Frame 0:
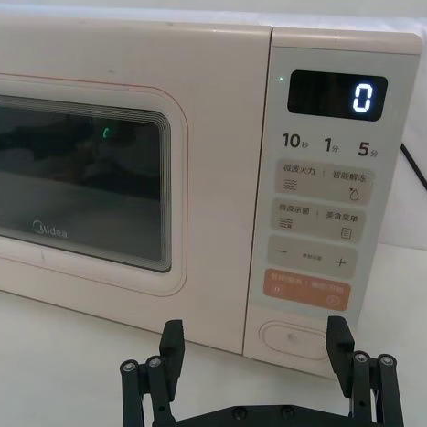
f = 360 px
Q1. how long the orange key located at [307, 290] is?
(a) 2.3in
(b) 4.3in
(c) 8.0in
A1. (a)

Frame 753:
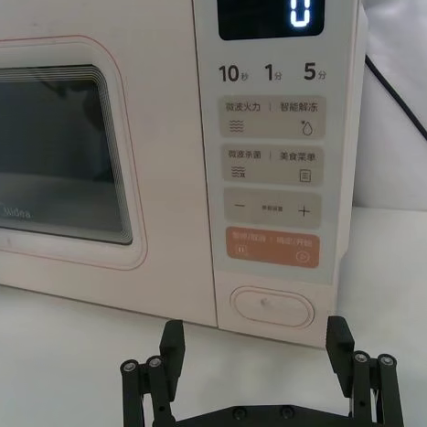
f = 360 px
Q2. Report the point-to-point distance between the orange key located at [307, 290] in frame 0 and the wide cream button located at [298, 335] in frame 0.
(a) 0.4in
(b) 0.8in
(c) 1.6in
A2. (c)

